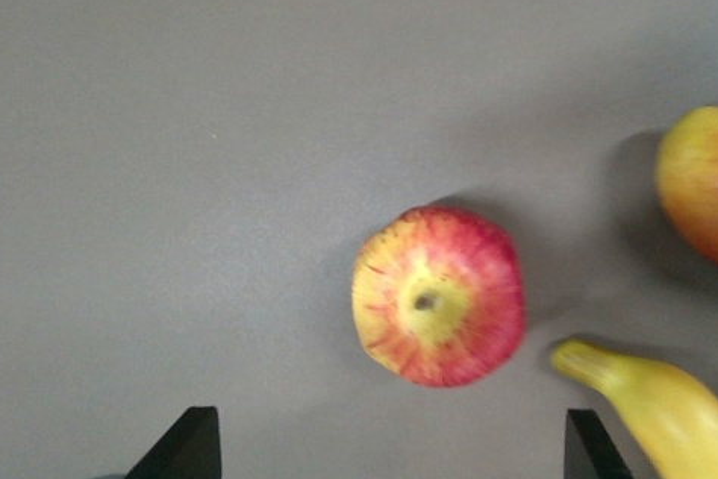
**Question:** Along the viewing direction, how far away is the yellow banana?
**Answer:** 0.232 m.

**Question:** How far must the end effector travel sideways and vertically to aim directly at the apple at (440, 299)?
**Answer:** Right 0.014 m and up 0.029 m.

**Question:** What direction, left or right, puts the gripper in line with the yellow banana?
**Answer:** Right.

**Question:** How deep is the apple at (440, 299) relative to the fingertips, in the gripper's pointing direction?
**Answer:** 0.052 m.

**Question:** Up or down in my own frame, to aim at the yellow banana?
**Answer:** Down.

